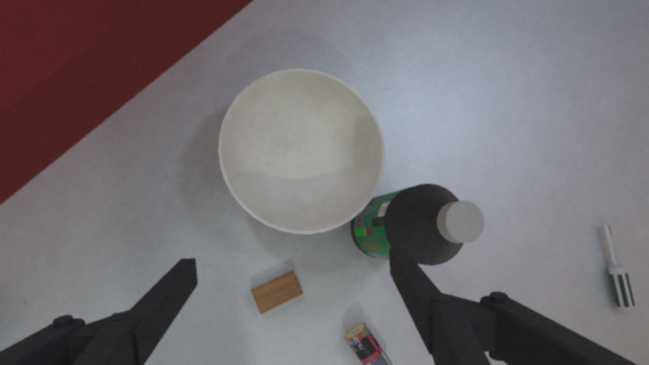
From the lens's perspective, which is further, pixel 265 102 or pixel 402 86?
pixel 402 86

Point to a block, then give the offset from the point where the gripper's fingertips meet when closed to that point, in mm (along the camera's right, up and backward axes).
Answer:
[277, 291], offset (-35, -77, -259)

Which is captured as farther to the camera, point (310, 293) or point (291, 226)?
point (310, 293)

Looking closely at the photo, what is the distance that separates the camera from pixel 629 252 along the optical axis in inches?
21.21

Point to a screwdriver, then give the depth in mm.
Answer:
(619, 277), 511 mm

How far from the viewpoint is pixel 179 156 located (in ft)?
1.434

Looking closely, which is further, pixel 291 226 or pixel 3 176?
pixel 3 176

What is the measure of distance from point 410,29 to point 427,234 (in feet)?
0.973

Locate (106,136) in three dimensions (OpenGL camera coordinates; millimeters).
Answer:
(-219, 46, -425)

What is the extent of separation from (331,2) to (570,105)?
1.100ft

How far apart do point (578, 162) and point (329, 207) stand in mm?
339

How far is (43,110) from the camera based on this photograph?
2.032 feet

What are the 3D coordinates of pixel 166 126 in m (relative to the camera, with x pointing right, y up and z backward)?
(-0.164, 0.058, -0.438)

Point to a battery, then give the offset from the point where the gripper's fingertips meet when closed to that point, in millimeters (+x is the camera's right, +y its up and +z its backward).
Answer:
[366, 346], offset (55, -132, -259)

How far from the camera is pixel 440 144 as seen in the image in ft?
1.647

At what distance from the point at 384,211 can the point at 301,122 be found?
0.505ft

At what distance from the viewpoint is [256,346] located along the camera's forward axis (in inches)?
16.90

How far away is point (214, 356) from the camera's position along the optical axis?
42.0 centimetres

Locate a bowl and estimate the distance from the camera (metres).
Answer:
(301, 151), 0.461 metres

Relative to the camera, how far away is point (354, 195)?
0.438 metres

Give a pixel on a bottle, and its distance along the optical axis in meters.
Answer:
(417, 224), 0.326 meters

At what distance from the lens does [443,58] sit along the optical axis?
0.518 meters
